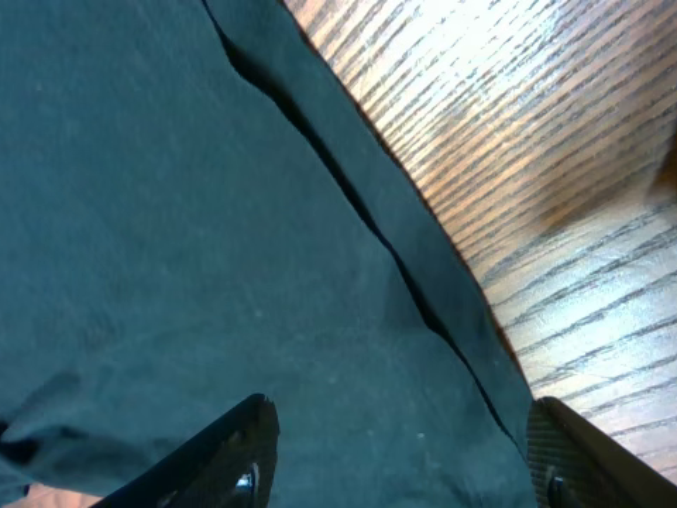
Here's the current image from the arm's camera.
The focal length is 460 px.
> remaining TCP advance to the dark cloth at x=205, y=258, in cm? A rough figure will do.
8 centimetres.
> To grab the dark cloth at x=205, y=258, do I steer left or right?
Left.
